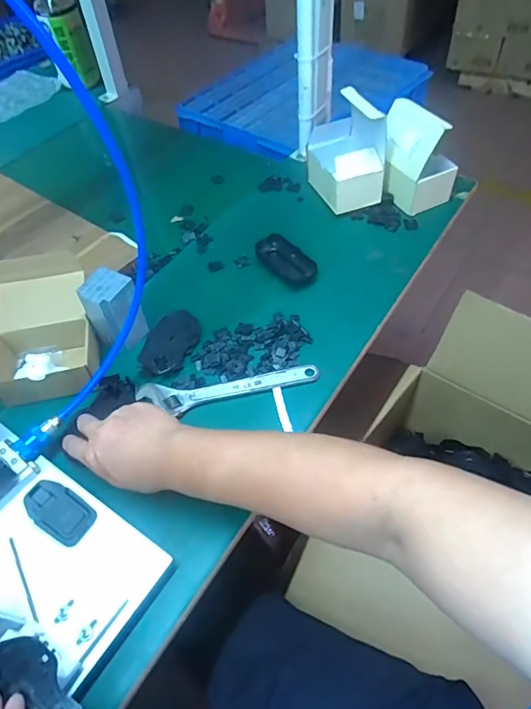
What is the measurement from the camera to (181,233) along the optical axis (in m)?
0.82

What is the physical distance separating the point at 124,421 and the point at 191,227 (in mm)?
452

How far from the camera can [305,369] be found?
0.62 meters

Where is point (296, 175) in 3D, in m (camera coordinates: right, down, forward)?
(0.059, -0.341, 0.887)

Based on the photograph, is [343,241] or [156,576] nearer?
[156,576]

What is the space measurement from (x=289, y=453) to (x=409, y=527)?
10.9 centimetres

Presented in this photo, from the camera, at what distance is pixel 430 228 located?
788 millimetres

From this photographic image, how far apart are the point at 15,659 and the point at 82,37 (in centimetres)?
126.8

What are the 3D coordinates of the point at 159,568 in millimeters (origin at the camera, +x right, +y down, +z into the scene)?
(-104, 211, 457)

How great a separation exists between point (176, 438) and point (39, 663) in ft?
0.68

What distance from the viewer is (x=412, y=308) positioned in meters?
1.68

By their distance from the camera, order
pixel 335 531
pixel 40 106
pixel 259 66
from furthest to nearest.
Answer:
pixel 259 66, pixel 40 106, pixel 335 531

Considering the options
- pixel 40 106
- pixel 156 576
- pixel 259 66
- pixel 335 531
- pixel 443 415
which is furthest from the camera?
pixel 259 66

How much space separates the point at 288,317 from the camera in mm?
674

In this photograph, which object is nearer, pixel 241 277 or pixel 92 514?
pixel 92 514

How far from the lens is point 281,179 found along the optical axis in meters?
0.89

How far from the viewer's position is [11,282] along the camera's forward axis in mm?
636

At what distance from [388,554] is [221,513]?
0.665 feet

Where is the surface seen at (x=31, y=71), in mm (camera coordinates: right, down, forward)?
(-637, -770, 1265)

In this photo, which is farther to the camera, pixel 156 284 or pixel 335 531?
pixel 156 284

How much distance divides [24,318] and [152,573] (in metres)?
0.38

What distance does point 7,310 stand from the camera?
622mm

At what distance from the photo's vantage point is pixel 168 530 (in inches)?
20.16
